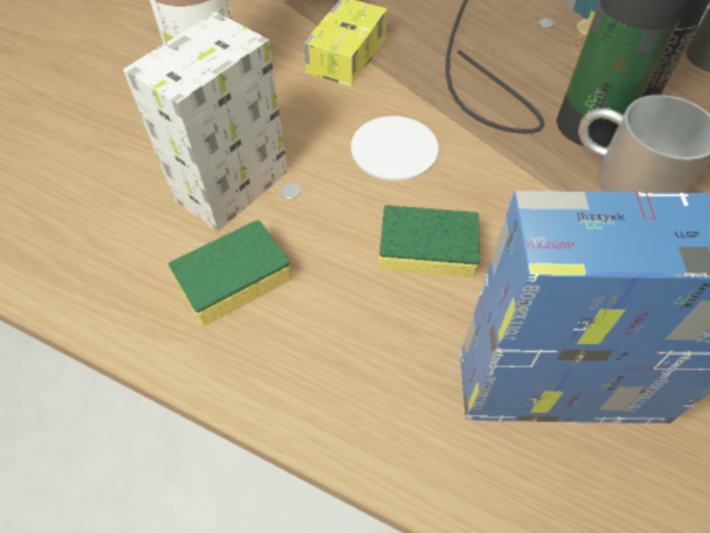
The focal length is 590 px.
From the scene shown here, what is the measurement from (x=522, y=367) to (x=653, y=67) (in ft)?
1.213

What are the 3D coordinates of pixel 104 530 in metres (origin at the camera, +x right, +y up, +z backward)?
(-0.474, -0.501, -1.123)

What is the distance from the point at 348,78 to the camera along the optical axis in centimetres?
71.2

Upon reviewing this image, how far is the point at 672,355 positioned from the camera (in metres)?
0.378

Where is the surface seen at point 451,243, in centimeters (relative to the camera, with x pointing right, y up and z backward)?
(9.1, 2.2, -55.3)

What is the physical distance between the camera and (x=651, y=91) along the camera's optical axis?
663mm

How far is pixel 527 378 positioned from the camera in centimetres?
41.3

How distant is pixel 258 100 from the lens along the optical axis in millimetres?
536

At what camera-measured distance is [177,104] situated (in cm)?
46.0

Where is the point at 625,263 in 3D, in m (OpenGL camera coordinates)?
(0.142, 0.001, -0.307)

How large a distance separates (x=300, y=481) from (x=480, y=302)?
86.6 cm

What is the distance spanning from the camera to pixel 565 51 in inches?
29.86

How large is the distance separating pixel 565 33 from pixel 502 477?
0.597m

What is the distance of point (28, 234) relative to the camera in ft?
1.953

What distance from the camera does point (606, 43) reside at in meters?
0.564
